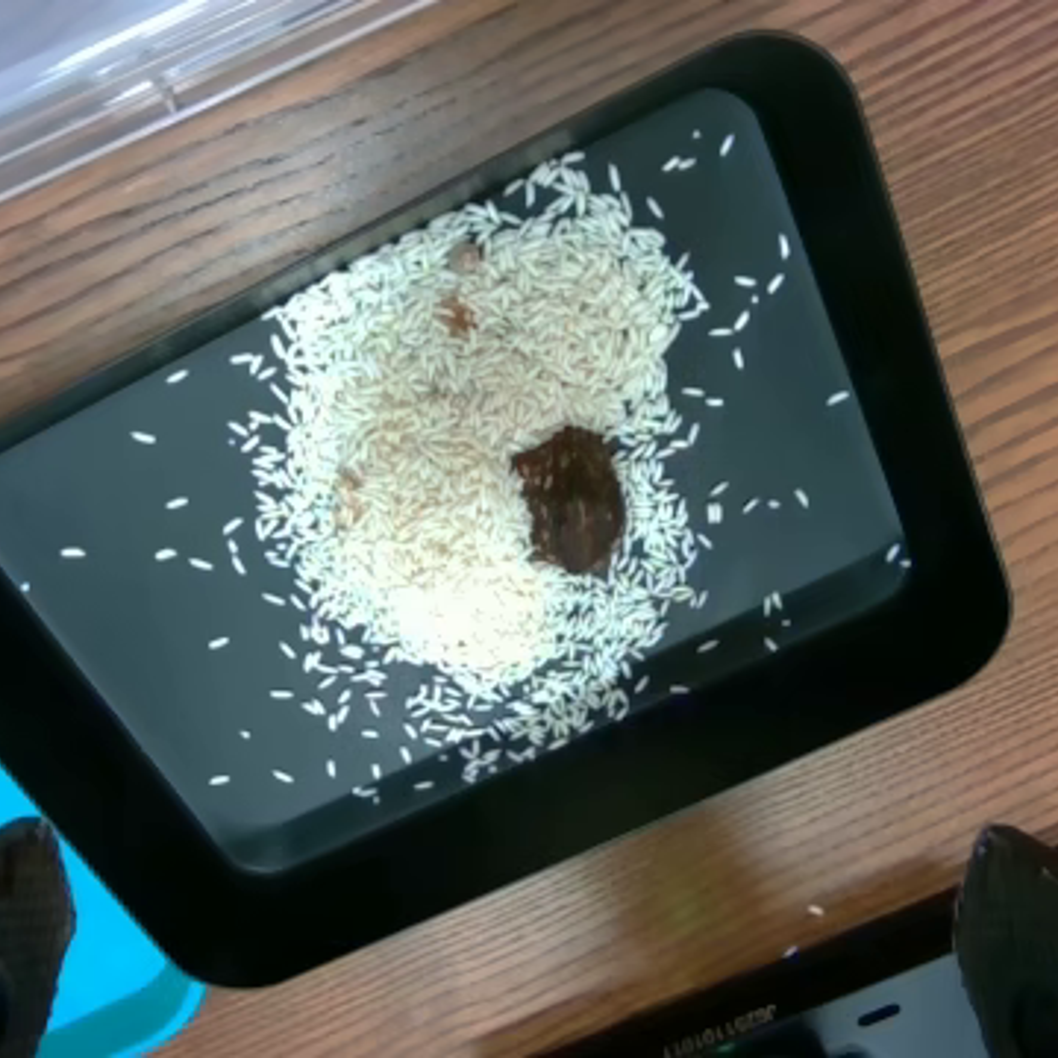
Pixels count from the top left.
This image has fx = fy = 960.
- Please work out how wide the black tray located at (265, 897) is. Report lengths in mm. Use a full sentence.
- The black tray located at (265, 897) has a width of 191 millimetres.
- What would the black tray located at (265, 897) measure tip to tip (mm)? Use a full sentence.
- The longest side of the black tray located at (265, 897) is approximately 273 millimetres.
- Depth to the black tray located at (265, 897), please. Report lengths in mm. Use a full sentence.
- The black tray located at (265, 897) is at a depth of 324 millimetres.
